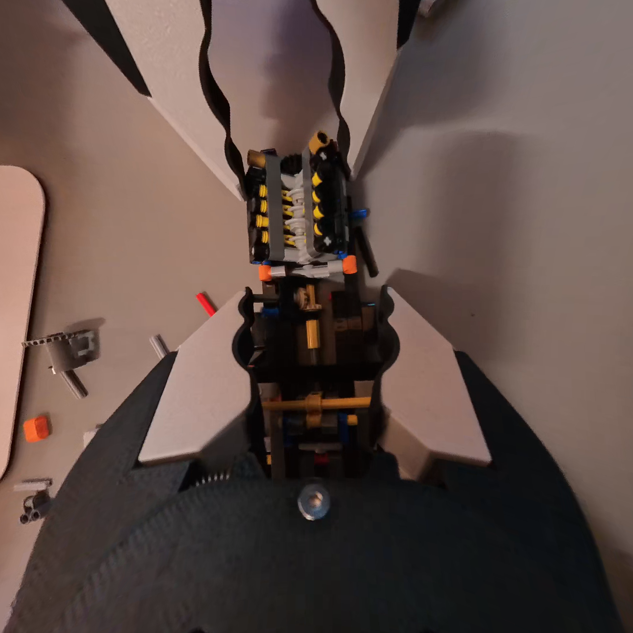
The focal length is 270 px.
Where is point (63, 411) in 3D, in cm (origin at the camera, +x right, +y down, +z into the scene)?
(-17.0, 6.4, 17.8)

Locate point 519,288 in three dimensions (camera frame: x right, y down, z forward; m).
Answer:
(0.114, -0.016, 0.149)

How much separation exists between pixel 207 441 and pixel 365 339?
0.105 meters

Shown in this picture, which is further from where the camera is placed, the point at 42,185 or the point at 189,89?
the point at 42,185

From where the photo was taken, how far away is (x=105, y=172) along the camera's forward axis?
0.599ft

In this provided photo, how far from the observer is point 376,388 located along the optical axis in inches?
2.99

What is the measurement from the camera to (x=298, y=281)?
6.13 inches

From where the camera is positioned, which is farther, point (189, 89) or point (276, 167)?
point (276, 167)

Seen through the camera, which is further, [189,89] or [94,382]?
[94,382]

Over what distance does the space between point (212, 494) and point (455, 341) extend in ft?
0.470

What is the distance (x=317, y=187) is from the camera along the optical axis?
12.8cm

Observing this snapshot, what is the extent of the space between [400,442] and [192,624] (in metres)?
0.050

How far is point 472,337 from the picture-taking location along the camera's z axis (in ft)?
0.494

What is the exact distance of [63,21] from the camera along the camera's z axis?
7.56 inches

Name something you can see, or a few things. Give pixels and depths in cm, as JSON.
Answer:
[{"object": "pale table", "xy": [513, 205], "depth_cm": 15.1}, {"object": "lego model", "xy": [301, 308], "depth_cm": 14.9}]

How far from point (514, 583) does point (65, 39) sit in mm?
353

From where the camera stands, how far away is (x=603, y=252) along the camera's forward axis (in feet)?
0.475

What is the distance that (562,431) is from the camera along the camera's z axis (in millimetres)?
143
